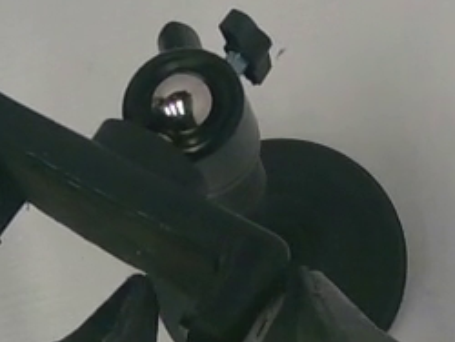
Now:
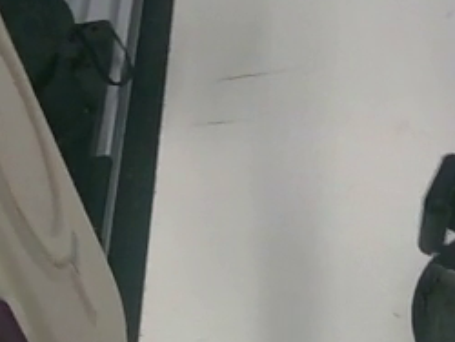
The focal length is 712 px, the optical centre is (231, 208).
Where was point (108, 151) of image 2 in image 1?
out of view
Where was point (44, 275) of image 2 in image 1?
out of view
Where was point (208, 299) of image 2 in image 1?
out of view
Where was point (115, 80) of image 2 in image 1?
out of view
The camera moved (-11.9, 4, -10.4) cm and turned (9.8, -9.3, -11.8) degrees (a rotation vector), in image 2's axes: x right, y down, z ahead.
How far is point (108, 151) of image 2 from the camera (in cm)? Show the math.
Same point in image 1: out of view, so can't triangulate
Depth by eye ≈ 53.3 cm
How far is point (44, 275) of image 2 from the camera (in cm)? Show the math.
Same point in image 1: out of view, so can't triangulate
Depth by eye ≈ 11.6 cm
